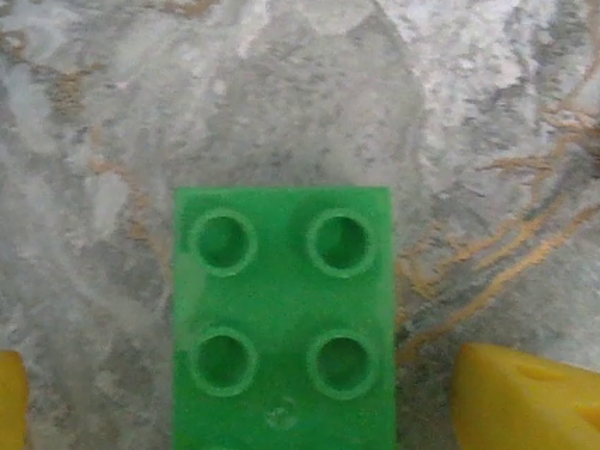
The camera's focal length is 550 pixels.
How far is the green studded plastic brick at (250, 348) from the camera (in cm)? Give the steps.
Actual size ≈ 3.1 cm
Endpoints: (174, 348), (392, 348)
Size in the image = 392 − 174 = 218 px
Depth = focal length × actual size / size in the image = 550 × 3.1 / 218 = 7.8 cm
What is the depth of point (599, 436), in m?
0.061
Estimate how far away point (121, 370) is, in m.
0.098
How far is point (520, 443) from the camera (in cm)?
6.9
